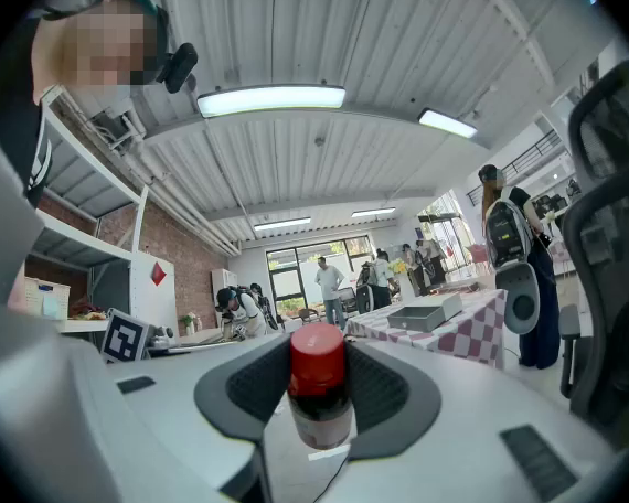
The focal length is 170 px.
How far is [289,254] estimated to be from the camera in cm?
499.7

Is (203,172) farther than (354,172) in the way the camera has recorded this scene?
No

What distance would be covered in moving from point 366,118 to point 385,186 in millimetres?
2232

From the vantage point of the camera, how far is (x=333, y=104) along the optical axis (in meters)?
1.216

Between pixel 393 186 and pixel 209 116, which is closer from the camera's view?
pixel 209 116

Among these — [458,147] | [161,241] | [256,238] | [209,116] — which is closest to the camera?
[209,116]

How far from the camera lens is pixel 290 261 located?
4.952 meters

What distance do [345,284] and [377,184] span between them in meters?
2.887

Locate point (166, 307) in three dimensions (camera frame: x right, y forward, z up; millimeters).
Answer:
(-1598, 1403, -604)

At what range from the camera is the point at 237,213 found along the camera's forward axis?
10.166ft

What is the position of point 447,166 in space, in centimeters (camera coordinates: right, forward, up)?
(298.8, 288.6, 192.2)

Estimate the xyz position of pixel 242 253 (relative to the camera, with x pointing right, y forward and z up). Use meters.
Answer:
(-2.196, 4.837, -0.053)

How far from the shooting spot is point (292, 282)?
15.961ft

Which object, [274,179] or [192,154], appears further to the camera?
[274,179]

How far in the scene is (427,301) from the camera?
2.279 ft

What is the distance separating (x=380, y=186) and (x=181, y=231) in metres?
4.131

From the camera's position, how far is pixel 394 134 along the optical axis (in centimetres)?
205.0

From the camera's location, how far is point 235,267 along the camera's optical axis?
472.0 cm

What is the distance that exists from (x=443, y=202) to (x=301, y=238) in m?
5.230

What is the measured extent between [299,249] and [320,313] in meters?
1.988

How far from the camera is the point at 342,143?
2.155 m

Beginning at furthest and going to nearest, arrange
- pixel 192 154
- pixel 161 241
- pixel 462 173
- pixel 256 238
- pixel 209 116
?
pixel 256 238 > pixel 462 173 > pixel 161 241 > pixel 192 154 > pixel 209 116

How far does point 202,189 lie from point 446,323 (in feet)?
10.756
